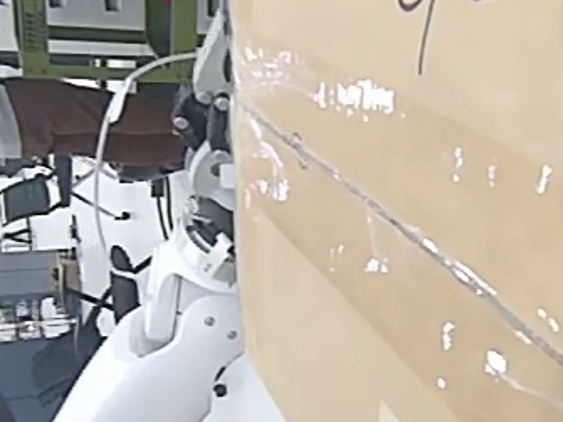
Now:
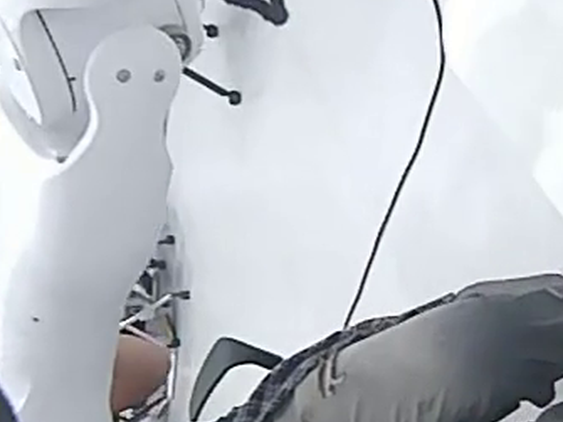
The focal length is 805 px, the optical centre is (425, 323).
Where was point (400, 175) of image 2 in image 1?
out of view
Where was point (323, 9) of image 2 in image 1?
hidden
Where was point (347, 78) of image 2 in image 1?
hidden
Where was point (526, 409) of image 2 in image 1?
out of view
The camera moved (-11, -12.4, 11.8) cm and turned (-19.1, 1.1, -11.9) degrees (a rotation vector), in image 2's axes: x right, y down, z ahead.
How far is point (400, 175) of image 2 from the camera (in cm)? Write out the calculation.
In image 1: out of view, so can't triangulate
Depth ~ 198.1 cm
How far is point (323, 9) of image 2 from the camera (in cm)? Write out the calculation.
In image 1: hidden, so can't triangulate
Depth ~ 236.7 cm
